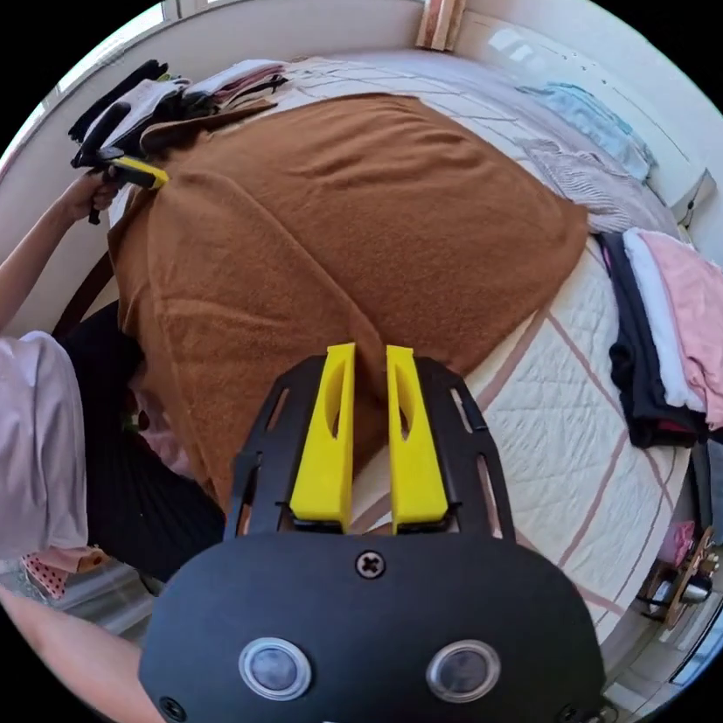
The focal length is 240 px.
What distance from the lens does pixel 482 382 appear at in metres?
0.200

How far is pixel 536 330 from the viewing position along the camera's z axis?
22.0 cm

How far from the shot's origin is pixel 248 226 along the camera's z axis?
236 mm

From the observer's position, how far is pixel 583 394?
0.658ft

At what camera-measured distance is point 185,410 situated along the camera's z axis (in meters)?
0.196

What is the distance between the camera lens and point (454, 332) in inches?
7.99

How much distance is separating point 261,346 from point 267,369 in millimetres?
20

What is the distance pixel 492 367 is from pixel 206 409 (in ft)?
0.865

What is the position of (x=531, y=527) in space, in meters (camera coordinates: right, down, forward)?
(0.156, 0.151, 0.158)

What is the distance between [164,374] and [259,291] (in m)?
0.129

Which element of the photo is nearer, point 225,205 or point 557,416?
point 557,416

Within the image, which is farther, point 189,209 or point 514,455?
point 189,209

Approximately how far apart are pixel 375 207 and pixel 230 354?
0.215 metres

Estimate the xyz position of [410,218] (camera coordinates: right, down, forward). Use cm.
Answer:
(5.1, -15.8, 24.3)

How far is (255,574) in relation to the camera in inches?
1.56

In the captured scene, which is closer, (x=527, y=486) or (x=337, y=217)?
(x=527, y=486)

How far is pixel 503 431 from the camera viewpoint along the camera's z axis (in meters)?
0.187

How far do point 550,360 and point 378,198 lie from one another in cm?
26.1

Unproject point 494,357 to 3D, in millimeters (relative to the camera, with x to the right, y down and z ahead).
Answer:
(123, -6, 207)

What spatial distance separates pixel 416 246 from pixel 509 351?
0.454 feet

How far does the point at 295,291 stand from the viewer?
0.212m
